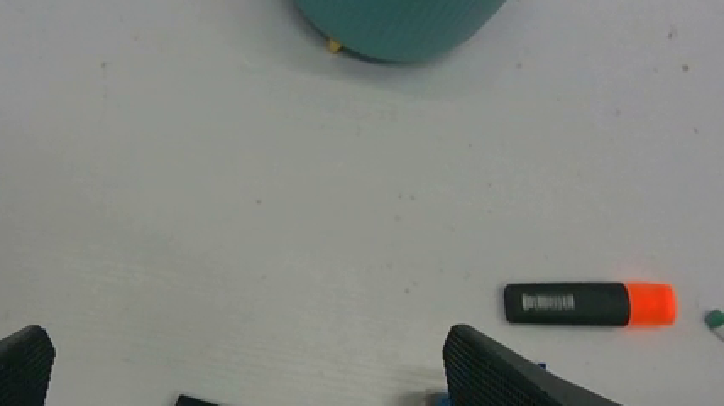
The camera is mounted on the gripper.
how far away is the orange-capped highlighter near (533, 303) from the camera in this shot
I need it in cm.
about 39 centimetres
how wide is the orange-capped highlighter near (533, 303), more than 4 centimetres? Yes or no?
no
